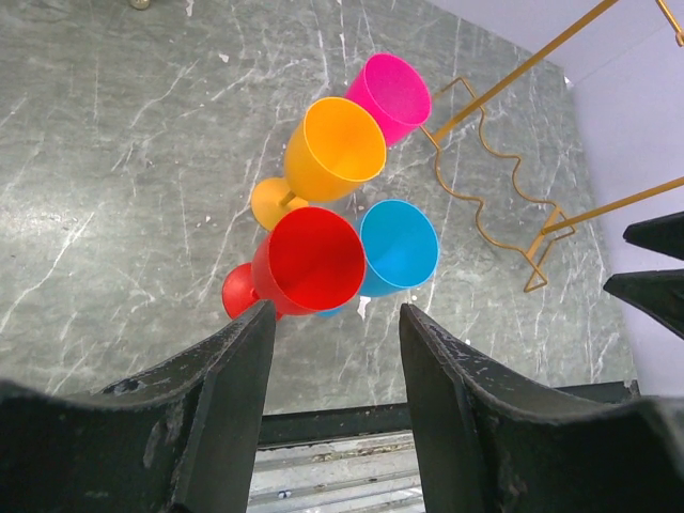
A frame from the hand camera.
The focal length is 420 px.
In this image, which is closer: the surface at (153, 231) or the surface at (345, 317)? Answer: The surface at (153, 231) is the nearer one.
Camera distance of the surface at (437, 393)? (Unit: millimeters) Answer: Close to 91 mm.
What's the 3D distance the surface at (461, 188) to the surface at (181, 468)? (Unit: millimeters) Answer: Around 665 mm, point to point.
Along the viewing direction, how far away is the surface at (181, 468)? (Unit: millimeters) Answer: About 68 mm.
What's the range from the camera to the surface at (461, 188)? (Unit: millimeters) Answer: Depth: 677 mm.
The surface at (651, 65) — depth? (Unit: millimeters) Answer: Its depth is about 843 mm.
Give the depth of the surface at (539, 228) relative to the camera. (Unit: millimeters) Answer: About 750 mm from the camera.
Measure the straight-line distance from the surface at (539, 228) to the surface at (153, 231). (Unit: millimeters) Answer: Straight line: 637 mm.
